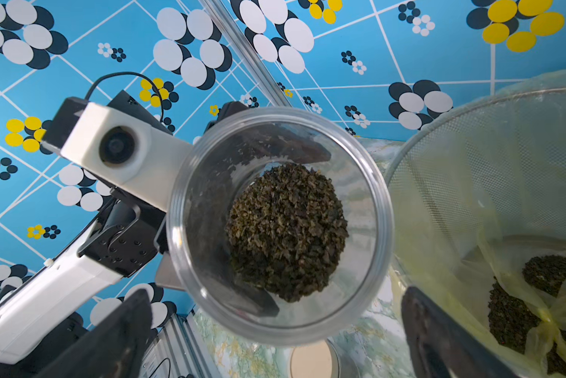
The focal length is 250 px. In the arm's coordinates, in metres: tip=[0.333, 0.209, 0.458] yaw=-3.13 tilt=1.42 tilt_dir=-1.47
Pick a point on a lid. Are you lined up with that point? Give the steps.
Lid: pixel (313, 359)
Going straight down, the gripper lands at: (315, 340)
Offset right in the picture ≈ -0.140 m
Offset up in the picture ≈ 0.097 m, after correcting for the viewing angle (in raw pixels, the point is below the landing spot)
Picture right, in the arm's axes = (cos(yaw), sin(yaw)) = (cos(-3.13), sin(-3.13)) = (-1.000, -0.012)
Picture up, in the arm's axes = (-sin(yaw), cos(yaw)) = (0.012, -1.000)
Move = offset right × picture right + offset up × picture up = -0.140 × (-1.000, -0.012) + 0.097 × (0.012, -1.000) = (0.141, -0.095) m
Goal = tip + move = (0.333, 0.209) + (0.141, -0.095) = (0.474, 0.114) m
Distance to move = √(0.141² + (-0.095)²) = 0.170 m
Lined up (within 0.02 m)? 0.170 ≥ 0.02, so no
